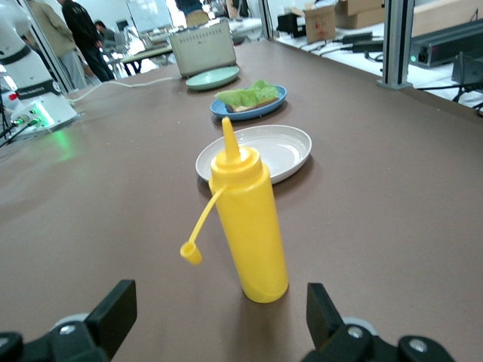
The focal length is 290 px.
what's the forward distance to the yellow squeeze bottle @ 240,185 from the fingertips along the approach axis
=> The yellow squeeze bottle @ 240,185: 5.0 centimetres.
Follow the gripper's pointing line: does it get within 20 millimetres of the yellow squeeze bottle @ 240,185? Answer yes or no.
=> no
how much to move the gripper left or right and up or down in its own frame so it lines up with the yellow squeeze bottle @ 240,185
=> Move 0.9 centimetres to the right and 5.2 centimetres up.
